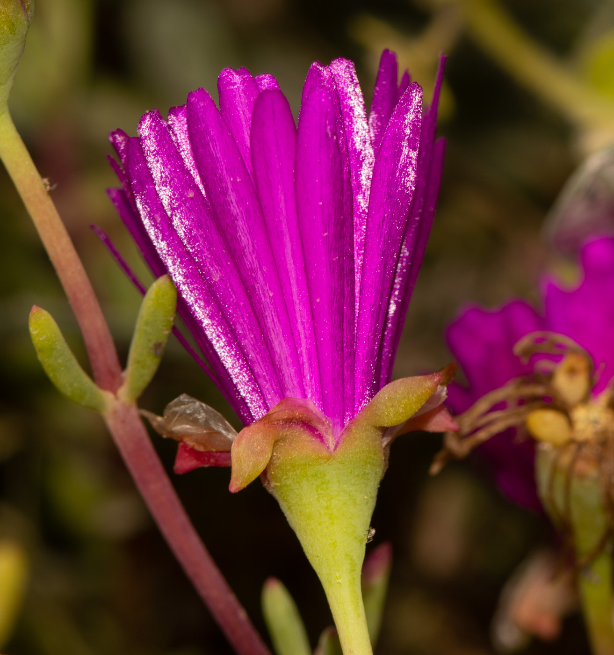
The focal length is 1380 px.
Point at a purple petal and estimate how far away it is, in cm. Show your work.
Location: (324, 240)
Endpoints: (316, 88), (337, 433)
Size in pixels = √((337 - 316)² + (433 - 88)²) = 346 px
Real size ≈ 1.6 cm
Depth = focal length · real size / size in pixels = 1380 · 1.6 / 346 = 6.4 cm
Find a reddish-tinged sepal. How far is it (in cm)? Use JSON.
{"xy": [276, 430], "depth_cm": 6.4}
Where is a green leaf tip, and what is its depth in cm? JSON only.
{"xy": [149, 338], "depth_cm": 6.7}
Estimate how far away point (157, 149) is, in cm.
6.4
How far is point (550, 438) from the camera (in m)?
0.08
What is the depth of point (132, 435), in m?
0.07
